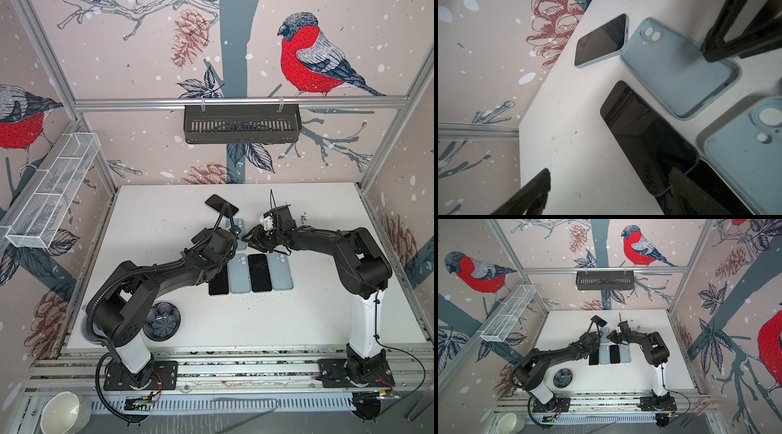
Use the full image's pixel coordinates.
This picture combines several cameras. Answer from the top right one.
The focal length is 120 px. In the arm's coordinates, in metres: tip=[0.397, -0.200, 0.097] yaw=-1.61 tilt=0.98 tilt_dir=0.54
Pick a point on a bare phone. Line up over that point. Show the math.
Bare phone: at (648, 137)
Going straight down, the gripper lands at: (648, 162)
Offset right in the picture: about 0.004 m
Offset up in the picture: about 0.029 m
Picture right, in the arm's axes = (cos(yaw), sin(yaw)) = (cos(-1.61), sin(-1.61)) = (-0.039, -0.999)
Picture up, in the arm's axes = (-sin(yaw), cos(yaw)) = (0.999, -0.039)
Move = offset right * picture right + offset up * picture up = 0.004 * (-0.039, -0.999) + 0.029 * (0.999, -0.039) = (0.029, -0.005) m
Goal = tip + move = (0.397, -0.200) + (0.029, -0.005) = (0.426, -0.205) m
Length of the move = sqrt(0.029^2 + (-0.005)^2) = 0.029 m
Already lined up (within 0.02 m)? 0.029 >= 0.02, so no
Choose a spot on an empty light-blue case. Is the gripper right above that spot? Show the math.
Empty light-blue case: at (679, 68)
Going straight down, the gripper lands at: (648, 162)
Offset right in the picture: about 0.054 m
Offset up in the picture: about 0.108 m
Picture right, in the arm's axes = (cos(yaw), sin(yaw)) = (cos(-1.61), sin(-1.61)) = (-0.039, -0.999)
Picture up, in the arm's axes = (-sin(yaw), cos(yaw)) = (0.999, -0.039)
Move = offset right * picture right + offset up * picture up = 0.054 * (-0.039, -0.999) + 0.108 * (0.999, -0.039) = (0.106, -0.058) m
Goal = tip + move = (0.397, -0.200) + (0.106, -0.058) = (0.503, -0.258) m
Length of the move = sqrt(0.106^2 + (-0.058)^2) = 0.121 m
Lined up (within 0.02 m)? 0.121 >= 0.02, so no
